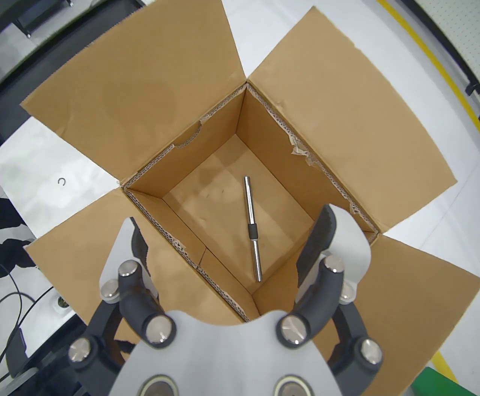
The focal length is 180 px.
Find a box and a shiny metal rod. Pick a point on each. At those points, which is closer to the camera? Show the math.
Box: pixel (159, 102), depth ≈ 20.4 cm
Shiny metal rod: pixel (252, 226), depth ≈ 38.0 cm
Depths: 20.4 < 38.0
Closer to the camera: box
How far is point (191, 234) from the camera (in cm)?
35.9
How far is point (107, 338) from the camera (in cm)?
7.3
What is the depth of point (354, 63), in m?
0.205
